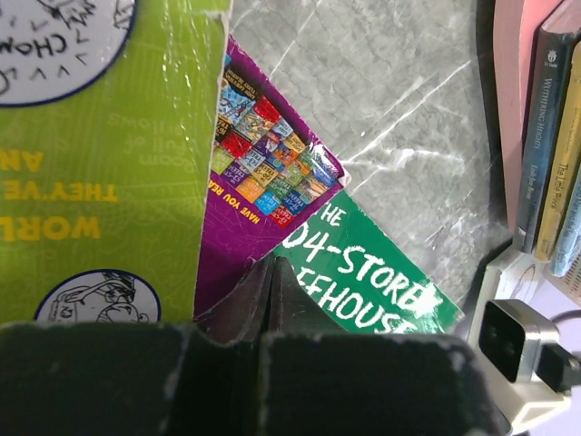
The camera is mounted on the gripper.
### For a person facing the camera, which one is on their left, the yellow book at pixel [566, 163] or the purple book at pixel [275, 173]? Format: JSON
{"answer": "the yellow book"}

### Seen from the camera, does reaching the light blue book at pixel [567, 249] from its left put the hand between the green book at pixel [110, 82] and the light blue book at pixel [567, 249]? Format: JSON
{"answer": "yes"}

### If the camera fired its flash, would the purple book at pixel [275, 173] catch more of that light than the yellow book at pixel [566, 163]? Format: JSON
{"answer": "yes"}

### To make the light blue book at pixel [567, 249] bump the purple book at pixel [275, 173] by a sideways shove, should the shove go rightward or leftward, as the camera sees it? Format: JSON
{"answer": "leftward"}

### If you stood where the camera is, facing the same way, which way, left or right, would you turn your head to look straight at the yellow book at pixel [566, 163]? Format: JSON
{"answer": "right"}

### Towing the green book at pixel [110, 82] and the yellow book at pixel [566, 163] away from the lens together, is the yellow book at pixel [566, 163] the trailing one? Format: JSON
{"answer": "no"}

